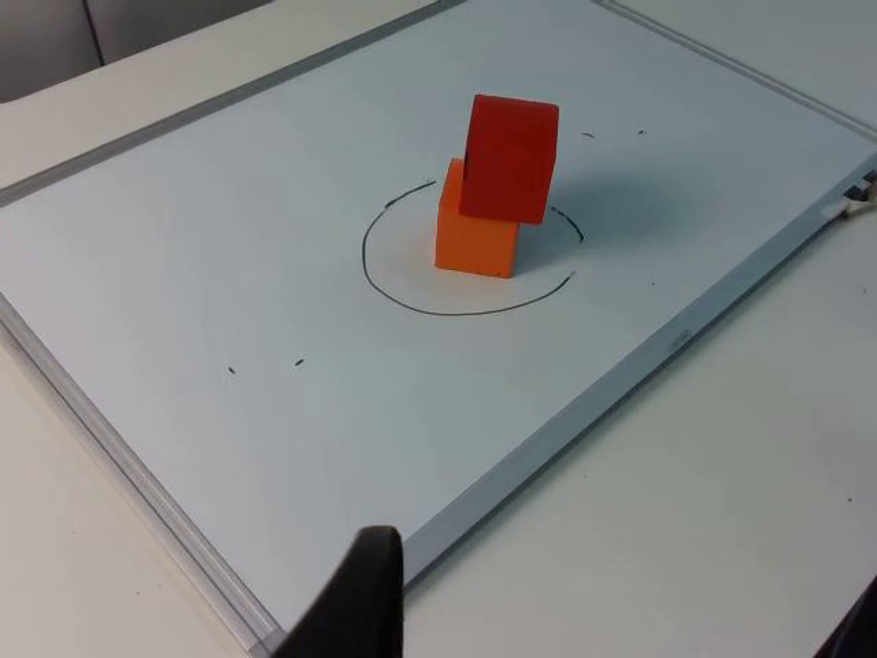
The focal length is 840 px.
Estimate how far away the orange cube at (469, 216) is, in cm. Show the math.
True size ≈ 4.9 cm
Edge pixels: (438, 212), (518, 223)
Apparent size = √((518 - 438)² + (223 - 212)²) = 81 px
Depth = focal length × true size / apparent size = 840 × 4.9 / 81 = 50.8 cm
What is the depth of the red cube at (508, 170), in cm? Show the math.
True size ≈ 6.9 cm
Edge pixels: (502, 220), (517, 99)
Apparent size = √((517 - 502)² + (220 - 99)²) = 122 px
Depth = focal length × true size / apparent size = 840 × 6.9 / 122 = 47.5 cm
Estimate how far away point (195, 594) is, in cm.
40.0
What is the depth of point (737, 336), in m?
0.523
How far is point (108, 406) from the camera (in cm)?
46.5
